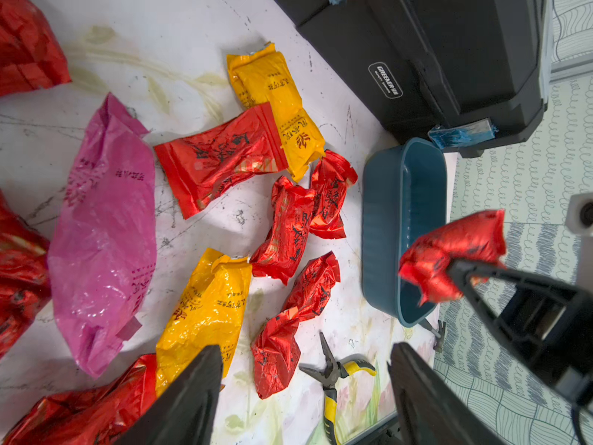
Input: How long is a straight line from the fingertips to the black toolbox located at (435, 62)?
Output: 11.1 in
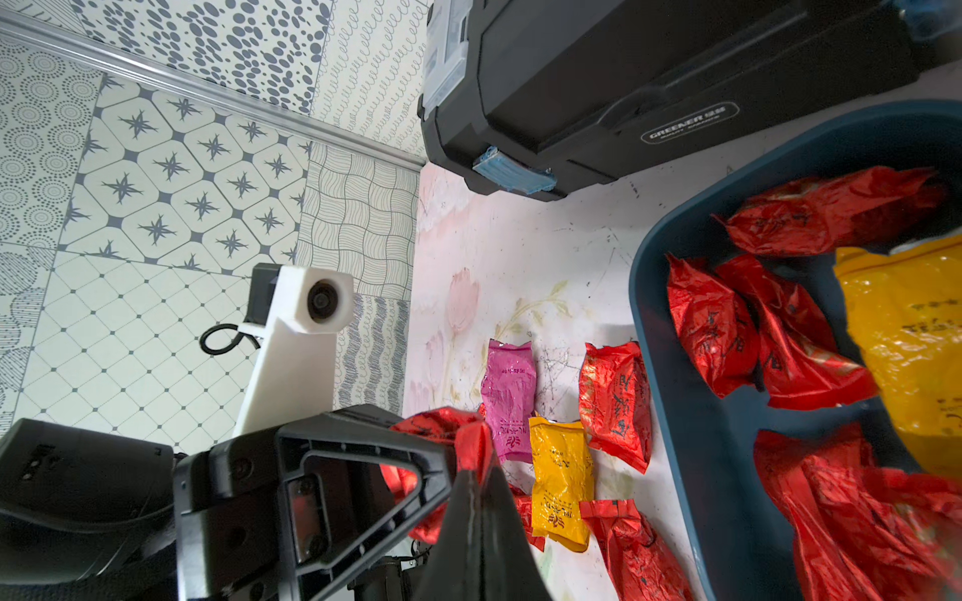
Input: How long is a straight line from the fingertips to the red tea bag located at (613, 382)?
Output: 9.2 in
